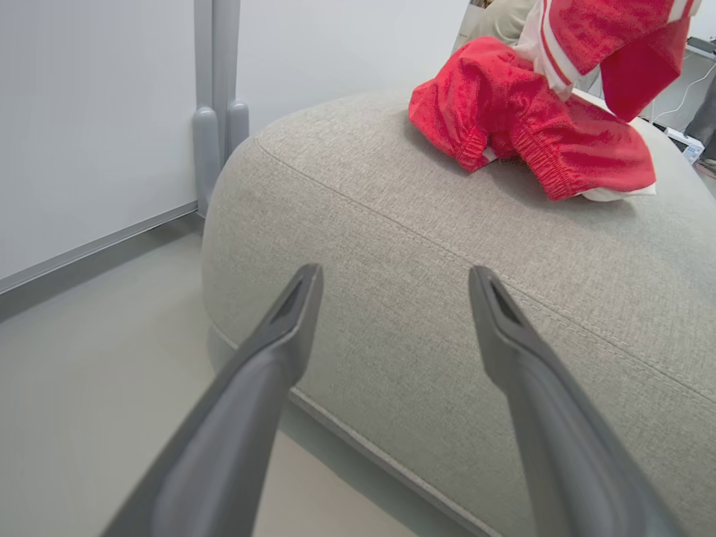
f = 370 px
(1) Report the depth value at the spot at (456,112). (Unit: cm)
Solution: approximately 26.8cm
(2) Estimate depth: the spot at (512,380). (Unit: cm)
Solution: approximately 7.6cm
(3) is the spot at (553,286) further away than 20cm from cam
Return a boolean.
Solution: true
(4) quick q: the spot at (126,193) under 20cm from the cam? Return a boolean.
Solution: false
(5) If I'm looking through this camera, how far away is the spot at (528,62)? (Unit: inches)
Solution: approximately 10.0in
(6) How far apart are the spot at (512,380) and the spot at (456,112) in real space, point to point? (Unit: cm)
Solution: approximately 24.3cm
